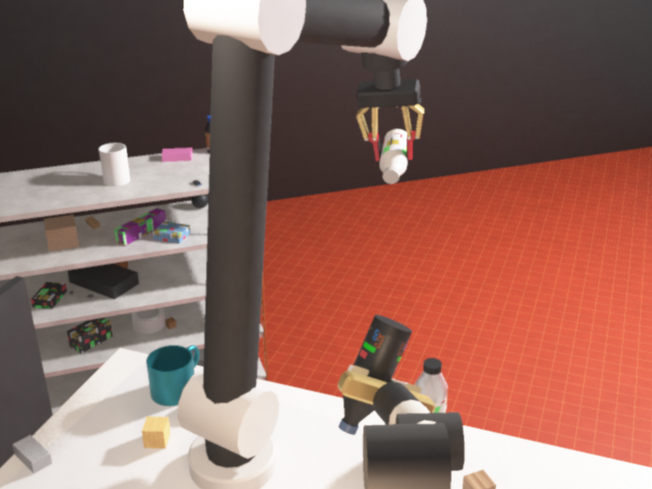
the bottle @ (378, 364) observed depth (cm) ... 125
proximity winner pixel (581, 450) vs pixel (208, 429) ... pixel (208, 429)
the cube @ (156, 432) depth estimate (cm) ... 138
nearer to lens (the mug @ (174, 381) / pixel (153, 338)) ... mug @ (174, 381)
